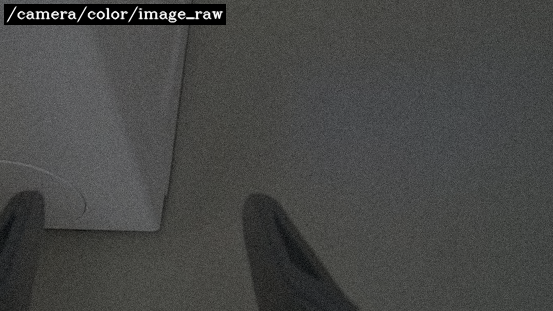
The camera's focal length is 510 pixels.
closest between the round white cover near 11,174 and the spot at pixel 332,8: The round white cover near 11,174
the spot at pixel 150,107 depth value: 379 millimeters
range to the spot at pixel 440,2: 621 millimeters
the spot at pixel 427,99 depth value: 541 millimeters
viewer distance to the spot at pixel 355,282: 431 millimeters
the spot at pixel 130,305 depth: 410 millimeters
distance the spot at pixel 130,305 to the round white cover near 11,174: 149 millimeters
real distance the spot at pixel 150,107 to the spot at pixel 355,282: 210 millimeters
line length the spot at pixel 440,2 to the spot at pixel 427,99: 145 millimeters
